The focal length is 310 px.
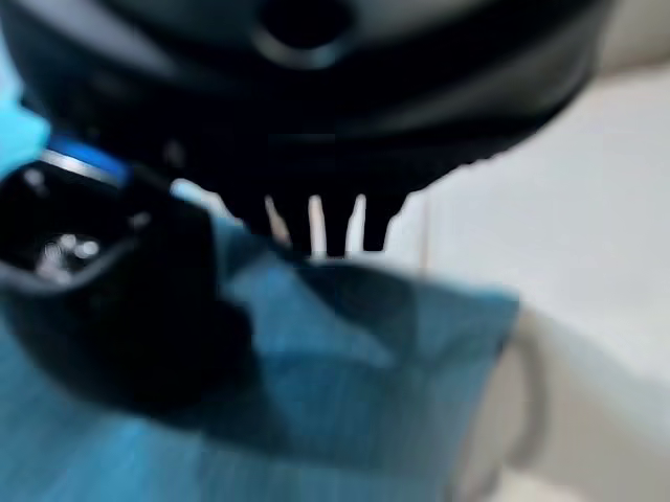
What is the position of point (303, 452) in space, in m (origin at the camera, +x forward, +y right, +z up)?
(0.101, -0.010, -0.061)

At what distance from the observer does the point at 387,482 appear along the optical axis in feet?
0.335

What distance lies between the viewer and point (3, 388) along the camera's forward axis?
90 millimetres

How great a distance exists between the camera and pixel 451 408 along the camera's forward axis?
12.4 centimetres

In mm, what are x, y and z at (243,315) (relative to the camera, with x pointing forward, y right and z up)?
(128, -37, -21)

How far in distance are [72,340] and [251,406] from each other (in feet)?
0.188

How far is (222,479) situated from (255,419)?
1.8cm

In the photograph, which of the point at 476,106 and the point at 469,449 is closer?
the point at 476,106

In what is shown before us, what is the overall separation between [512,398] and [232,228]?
156 mm

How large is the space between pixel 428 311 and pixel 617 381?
83 mm

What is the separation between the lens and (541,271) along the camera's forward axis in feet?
0.584

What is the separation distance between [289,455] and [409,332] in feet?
0.224

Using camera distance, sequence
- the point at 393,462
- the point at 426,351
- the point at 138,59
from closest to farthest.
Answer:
1. the point at 138,59
2. the point at 393,462
3. the point at 426,351

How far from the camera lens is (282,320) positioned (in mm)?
131

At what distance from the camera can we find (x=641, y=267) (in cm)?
15.3

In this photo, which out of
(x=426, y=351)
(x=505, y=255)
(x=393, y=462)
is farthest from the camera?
(x=505, y=255)

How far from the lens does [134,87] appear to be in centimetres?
4.7

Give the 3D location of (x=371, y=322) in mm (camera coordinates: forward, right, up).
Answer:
(136, 16, -26)

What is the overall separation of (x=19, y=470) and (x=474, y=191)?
0.889 ft

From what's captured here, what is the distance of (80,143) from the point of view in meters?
0.064

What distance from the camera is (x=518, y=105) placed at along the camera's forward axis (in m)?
0.061

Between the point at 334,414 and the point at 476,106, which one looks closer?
the point at 476,106

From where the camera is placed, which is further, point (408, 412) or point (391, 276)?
point (391, 276)
